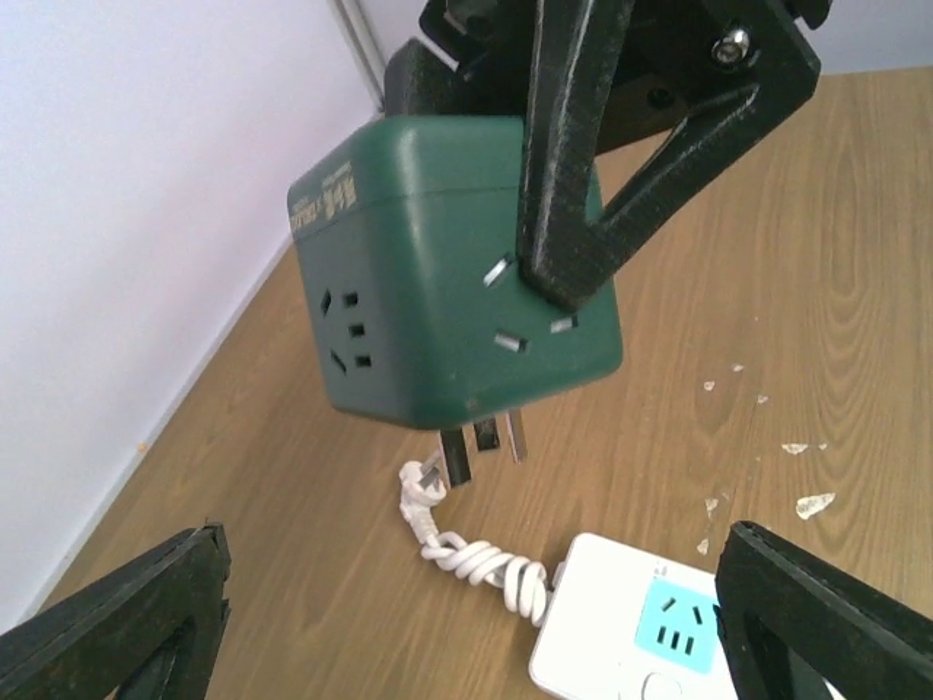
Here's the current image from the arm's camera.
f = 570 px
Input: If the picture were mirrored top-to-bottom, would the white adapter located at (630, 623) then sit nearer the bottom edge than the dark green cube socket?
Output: No.
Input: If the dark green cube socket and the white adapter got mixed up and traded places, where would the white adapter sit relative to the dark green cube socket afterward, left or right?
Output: Left.
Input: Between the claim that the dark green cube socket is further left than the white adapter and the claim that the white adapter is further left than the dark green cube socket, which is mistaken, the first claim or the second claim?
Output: The second claim.
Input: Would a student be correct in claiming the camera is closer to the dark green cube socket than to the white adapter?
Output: Yes.
